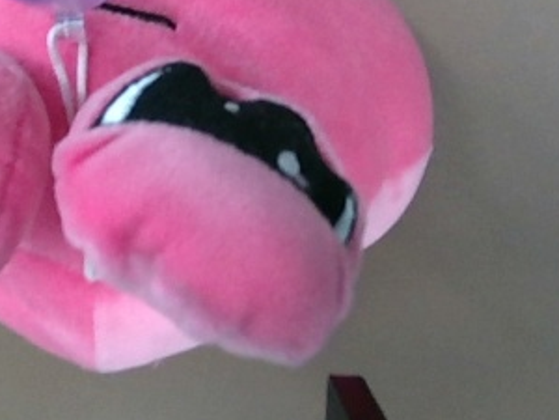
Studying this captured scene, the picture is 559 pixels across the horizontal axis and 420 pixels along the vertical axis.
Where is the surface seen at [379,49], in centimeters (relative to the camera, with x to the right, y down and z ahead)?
(2.7, -4.5, 20.4)

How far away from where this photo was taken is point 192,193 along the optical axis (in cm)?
11.0

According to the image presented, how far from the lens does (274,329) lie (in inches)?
4.43

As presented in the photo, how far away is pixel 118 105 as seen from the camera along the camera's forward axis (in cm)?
11.8

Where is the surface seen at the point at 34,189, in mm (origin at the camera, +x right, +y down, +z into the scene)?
(-43, -3, 121)

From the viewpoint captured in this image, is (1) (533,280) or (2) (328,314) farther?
(1) (533,280)

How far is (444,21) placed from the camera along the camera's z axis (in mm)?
279

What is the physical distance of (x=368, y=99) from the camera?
7.46 inches

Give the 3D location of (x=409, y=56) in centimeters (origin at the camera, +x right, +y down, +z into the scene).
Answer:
(4.0, -4.8, 22.9)

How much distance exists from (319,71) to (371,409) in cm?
7.4

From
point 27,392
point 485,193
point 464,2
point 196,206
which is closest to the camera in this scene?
point 196,206

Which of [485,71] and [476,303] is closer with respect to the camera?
[485,71]

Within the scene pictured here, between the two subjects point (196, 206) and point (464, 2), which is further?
point (464, 2)

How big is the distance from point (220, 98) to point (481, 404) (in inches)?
11.76

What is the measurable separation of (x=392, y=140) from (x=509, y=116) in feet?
0.367

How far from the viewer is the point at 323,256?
0.378ft

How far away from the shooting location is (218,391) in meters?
0.384

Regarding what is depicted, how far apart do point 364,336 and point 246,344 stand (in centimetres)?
25.3

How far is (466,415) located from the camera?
0.383 meters

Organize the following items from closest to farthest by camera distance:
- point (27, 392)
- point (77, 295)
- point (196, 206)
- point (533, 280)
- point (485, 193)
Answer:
point (196, 206), point (77, 295), point (485, 193), point (533, 280), point (27, 392)

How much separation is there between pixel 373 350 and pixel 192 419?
10.6 centimetres

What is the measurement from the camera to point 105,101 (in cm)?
12.0

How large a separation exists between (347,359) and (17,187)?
27.3 cm
